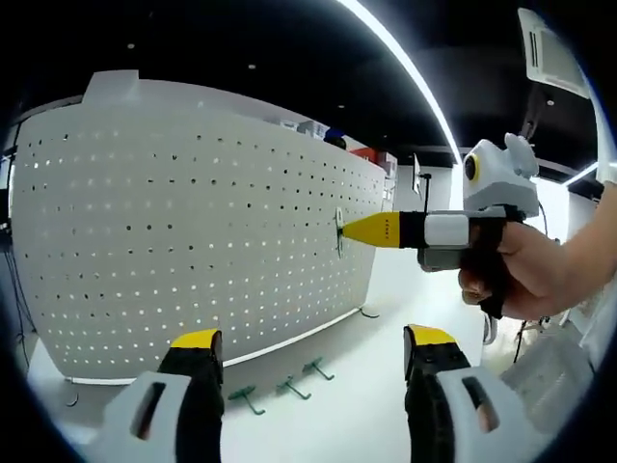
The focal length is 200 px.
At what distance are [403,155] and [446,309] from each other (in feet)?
16.611

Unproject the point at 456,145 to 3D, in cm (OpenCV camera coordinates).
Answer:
(300.4, -187.4, 311.3)

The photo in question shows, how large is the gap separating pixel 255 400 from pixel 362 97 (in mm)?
3558

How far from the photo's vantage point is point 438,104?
1.946 meters

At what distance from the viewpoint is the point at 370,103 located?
277.1 centimetres

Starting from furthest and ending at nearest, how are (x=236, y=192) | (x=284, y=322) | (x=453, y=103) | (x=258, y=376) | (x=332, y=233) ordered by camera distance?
1. (x=453, y=103)
2. (x=332, y=233)
3. (x=284, y=322)
4. (x=258, y=376)
5. (x=236, y=192)

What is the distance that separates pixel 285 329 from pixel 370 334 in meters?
0.196

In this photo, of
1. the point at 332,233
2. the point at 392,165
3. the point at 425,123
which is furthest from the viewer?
the point at 392,165

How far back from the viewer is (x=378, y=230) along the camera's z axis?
0.145 meters

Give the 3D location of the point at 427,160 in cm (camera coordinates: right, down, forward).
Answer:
(310.4, -200.6, 453.8)

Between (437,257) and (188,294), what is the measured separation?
10.58 inches

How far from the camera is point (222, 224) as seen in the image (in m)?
0.234

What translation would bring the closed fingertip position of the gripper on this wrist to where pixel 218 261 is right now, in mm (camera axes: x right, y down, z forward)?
(-115, -17, 115)

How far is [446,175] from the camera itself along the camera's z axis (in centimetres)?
434.3

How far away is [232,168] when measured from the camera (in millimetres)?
228

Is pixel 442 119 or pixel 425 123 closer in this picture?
pixel 442 119

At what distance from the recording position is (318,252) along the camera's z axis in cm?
36.2

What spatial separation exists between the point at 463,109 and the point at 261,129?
3.753m

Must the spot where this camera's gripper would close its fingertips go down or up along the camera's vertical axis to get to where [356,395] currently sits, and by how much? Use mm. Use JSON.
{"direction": "down", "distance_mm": 193}

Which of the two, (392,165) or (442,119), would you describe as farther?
(392,165)

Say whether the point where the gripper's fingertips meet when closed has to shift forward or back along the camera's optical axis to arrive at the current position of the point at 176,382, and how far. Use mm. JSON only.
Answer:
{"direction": "back", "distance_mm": 79}

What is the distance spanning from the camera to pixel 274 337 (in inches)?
12.95

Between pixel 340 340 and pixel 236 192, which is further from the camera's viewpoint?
pixel 340 340

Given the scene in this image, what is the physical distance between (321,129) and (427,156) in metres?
3.307

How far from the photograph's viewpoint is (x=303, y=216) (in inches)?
12.64

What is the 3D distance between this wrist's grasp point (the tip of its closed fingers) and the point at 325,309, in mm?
311

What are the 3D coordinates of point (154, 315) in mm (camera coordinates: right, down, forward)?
(-196, 100, 185)
